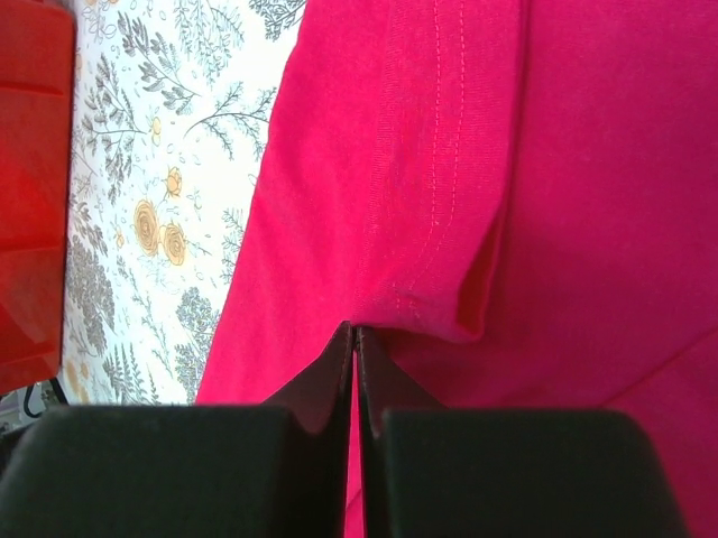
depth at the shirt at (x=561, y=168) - 0.110 m
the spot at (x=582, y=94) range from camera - 0.106 m
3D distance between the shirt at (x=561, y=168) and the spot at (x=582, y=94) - 0.018 m
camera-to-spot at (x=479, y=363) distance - 0.129 m
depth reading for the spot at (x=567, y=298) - 0.112 m
